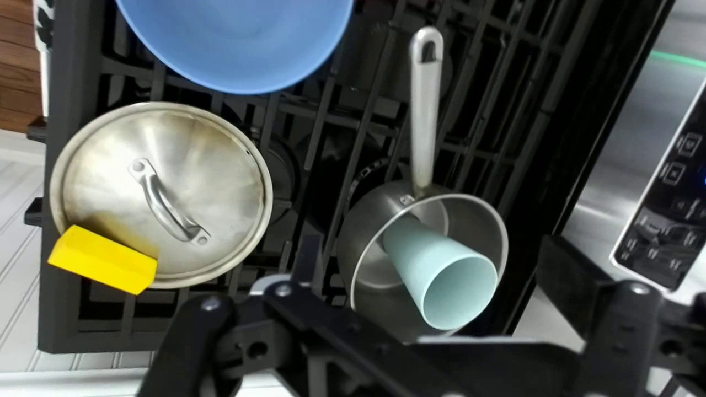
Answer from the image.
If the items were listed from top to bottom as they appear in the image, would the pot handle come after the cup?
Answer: no
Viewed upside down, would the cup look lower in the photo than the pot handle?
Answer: no
